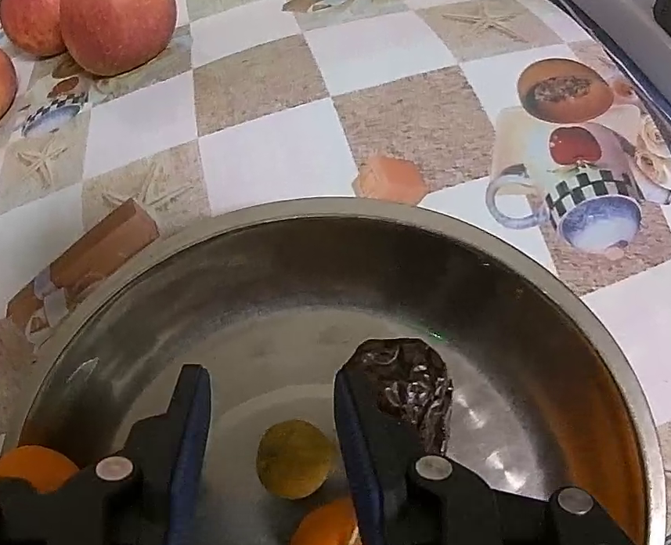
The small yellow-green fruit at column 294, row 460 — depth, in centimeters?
approximately 14.6 cm
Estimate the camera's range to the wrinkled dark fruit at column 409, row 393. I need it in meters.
approximately 0.142 m
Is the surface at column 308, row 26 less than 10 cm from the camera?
no
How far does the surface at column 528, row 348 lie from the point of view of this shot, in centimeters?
approximately 15.8 cm
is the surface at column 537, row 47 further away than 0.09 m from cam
yes
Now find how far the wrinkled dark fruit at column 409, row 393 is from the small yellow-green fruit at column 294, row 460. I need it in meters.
approximately 0.042 m
